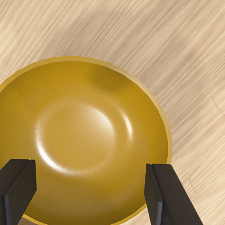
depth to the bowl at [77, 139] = 19.5 cm.
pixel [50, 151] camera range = 19.8 cm.
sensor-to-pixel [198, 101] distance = 19.1 cm.
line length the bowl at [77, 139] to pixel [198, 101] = 10.3 cm.
